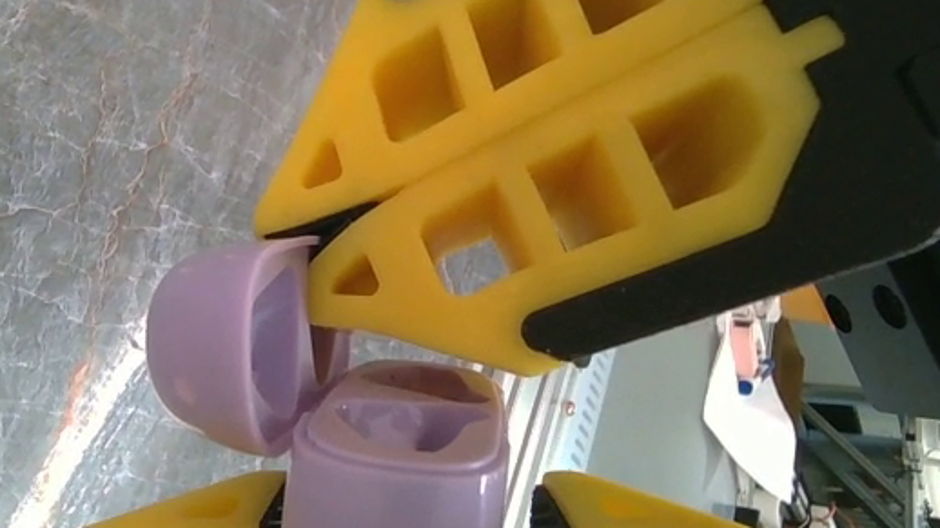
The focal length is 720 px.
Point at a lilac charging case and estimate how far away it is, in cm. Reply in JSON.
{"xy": [392, 505], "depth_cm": 6.3}
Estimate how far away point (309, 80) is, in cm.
31.5
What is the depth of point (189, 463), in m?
0.258
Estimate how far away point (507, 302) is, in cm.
7.4
